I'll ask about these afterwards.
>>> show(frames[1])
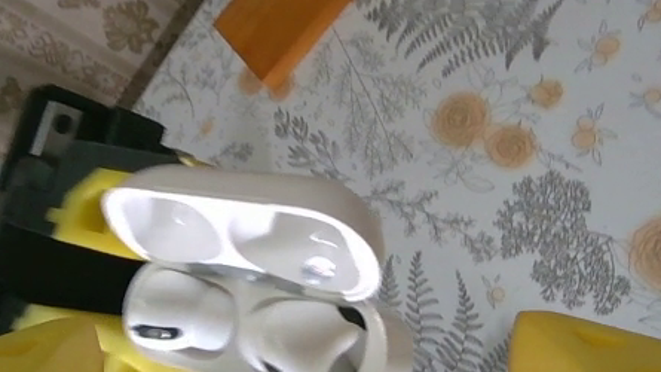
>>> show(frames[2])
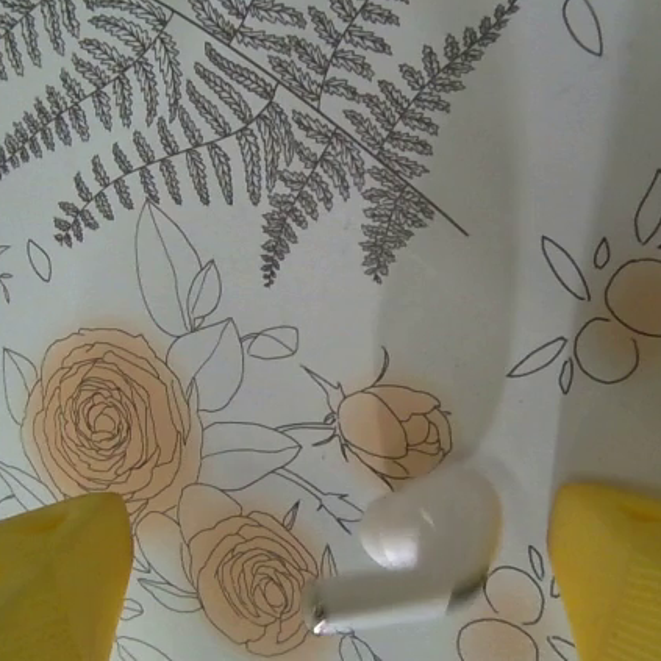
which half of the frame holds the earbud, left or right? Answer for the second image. Right.
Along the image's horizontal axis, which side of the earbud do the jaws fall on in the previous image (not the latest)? Right.
